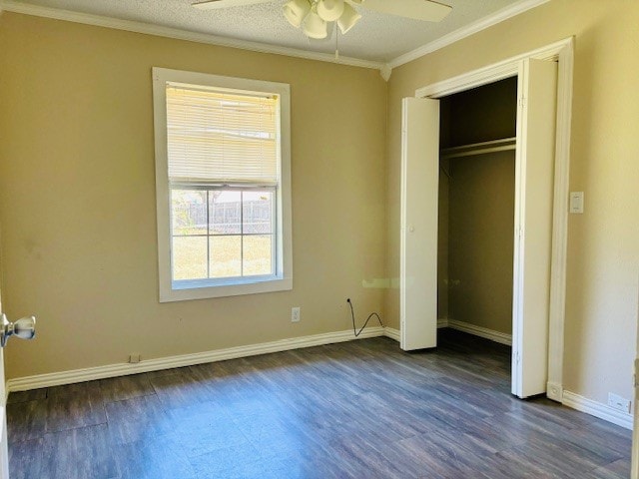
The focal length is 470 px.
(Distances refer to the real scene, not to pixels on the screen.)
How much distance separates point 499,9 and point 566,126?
987 mm

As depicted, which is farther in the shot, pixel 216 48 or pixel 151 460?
pixel 216 48

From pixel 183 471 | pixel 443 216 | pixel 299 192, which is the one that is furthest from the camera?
pixel 443 216

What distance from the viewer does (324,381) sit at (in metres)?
3.40

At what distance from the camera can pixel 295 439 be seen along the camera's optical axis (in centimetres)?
254

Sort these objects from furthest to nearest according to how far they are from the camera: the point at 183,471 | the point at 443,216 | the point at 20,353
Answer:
1. the point at 443,216
2. the point at 20,353
3. the point at 183,471

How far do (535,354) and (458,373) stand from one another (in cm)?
70

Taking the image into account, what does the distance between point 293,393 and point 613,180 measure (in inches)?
92.9

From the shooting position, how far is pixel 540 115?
9.57 ft

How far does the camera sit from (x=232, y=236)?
3916 millimetres

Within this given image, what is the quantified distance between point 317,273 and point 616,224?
238cm

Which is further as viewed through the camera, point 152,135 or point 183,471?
point 152,135

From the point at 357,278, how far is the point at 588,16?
2708mm

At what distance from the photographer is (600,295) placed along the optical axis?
275 cm

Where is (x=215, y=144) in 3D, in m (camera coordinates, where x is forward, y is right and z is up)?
(3.78, -0.84, 0.77)

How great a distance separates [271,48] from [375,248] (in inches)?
80.4

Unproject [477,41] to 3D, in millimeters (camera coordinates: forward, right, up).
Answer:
(3525, 1186, 1485)

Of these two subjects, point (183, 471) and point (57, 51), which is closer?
point (183, 471)

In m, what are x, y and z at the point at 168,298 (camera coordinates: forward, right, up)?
(3.65, -1.17, -0.46)

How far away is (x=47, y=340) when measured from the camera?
3.29 meters

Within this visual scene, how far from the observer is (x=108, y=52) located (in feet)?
11.1

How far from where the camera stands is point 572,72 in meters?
2.85

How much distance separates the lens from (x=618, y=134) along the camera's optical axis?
2.64m
